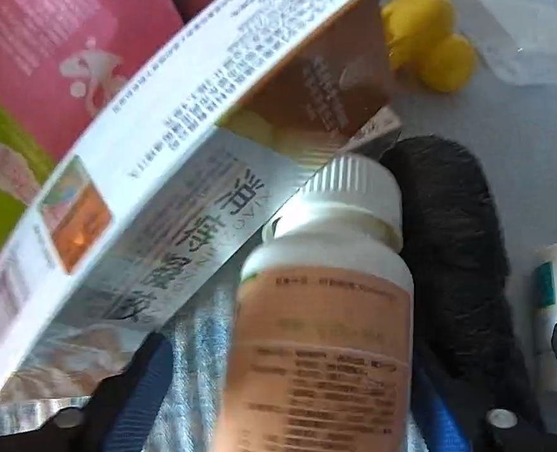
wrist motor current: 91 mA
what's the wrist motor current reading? The wrist motor current is 91 mA.
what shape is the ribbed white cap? It's a short round cylinder.
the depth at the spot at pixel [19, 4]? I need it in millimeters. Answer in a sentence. Its depth is about 86 millimetres.
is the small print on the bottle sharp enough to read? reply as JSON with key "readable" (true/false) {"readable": false}
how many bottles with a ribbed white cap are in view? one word One
